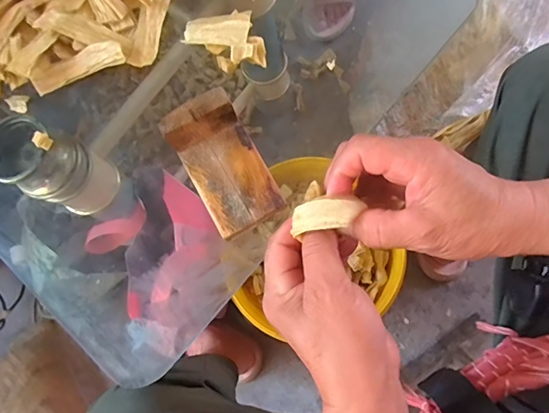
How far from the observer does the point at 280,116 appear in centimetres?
87.8

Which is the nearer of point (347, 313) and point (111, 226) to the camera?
point (347, 313)

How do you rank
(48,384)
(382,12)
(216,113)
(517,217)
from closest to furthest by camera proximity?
(517,217)
(216,113)
(382,12)
(48,384)

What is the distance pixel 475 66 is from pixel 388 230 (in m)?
0.550

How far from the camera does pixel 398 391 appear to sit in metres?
0.253

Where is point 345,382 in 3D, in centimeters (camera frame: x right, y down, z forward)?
(3.9, 9.7, 23.7)

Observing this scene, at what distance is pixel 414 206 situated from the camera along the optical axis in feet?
0.831

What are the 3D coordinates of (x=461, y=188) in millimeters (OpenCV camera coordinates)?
(105, -10, 241)

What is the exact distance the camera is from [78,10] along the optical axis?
430mm

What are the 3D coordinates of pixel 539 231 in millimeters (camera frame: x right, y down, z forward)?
(149, 14, 242)

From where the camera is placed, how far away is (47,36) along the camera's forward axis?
424 mm

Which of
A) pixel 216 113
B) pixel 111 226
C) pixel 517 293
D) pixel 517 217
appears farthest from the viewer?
pixel 111 226

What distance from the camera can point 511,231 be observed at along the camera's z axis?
240 millimetres

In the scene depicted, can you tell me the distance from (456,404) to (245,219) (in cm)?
20.8

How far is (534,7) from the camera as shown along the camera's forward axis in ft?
2.041

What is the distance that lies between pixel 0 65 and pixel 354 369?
0.438m

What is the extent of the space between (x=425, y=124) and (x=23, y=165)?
611mm

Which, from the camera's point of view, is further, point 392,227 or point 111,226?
point 111,226

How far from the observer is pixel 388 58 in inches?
15.93

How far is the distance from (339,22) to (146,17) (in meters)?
0.561

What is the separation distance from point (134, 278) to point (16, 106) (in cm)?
25.7

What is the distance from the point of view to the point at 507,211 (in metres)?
0.241

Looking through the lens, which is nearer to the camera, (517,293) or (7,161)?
(517,293)
